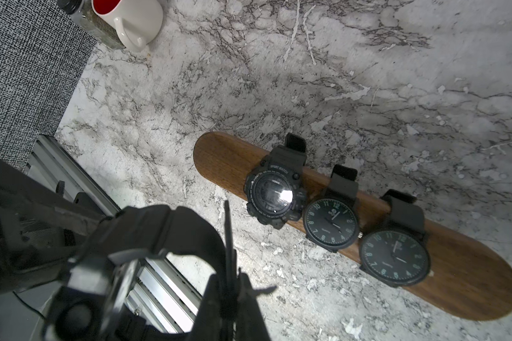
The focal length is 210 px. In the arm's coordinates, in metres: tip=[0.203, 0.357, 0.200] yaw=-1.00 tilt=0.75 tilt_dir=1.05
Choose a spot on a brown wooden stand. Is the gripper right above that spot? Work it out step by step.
Brown wooden stand: pixel (471, 285)
Going straight down, the gripper lands at: (289, 238)
Gap right in the picture: about 0.126 m
Gap up in the picture: about -0.012 m
Picture right, in the arm's axes = (cos(yaw), sin(yaw)) = (cos(-1.00), sin(-1.00)) = (0.540, -0.841)
Picture up, in the arm's axes = (-sin(yaw), cos(yaw)) = (0.841, 0.540)
Move = gap right * picture right + gap up * picture up = 0.126 * (0.540, -0.841) + (-0.012) * (0.841, 0.540) = (0.058, -0.112) m
Goal = tip + move = (0.203, 0.357) + (0.058, -0.112) = (0.261, 0.245) m
Length of the move = sqrt(0.058^2 + (-0.112)^2) = 0.126 m
Lined up (within 0.02 m)? 0.126 >= 0.02, so no
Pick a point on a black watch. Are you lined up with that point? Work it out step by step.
Black watch: pixel (274, 190)
Going straight down, the gripper lands at: (289, 238)
Gap right in the picture: about 0.003 m
Gap up in the picture: about 0.047 m
Picture right, in the arm's axes = (cos(yaw), sin(yaw)) = (cos(-1.00), sin(-1.00)) = (0.540, -0.841)
Picture up, in the arm's axes = (-sin(yaw), cos(yaw)) = (0.841, 0.540)
Move = gap right * picture right + gap up * picture up = 0.003 * (0.540, -0.841) + 0.047 * (0.841, 0.540) = (0.041, 0.023) m
Goal = tip + move = (0.203, 0.357) + (0.041, 0.023) = (0.244, 0.380) m
Length of the move = sqrt(0.041^2 + 0.023^2) = 0.047 m
Lined up (within 0.02 m)? 0.047 >= 0.02, so no
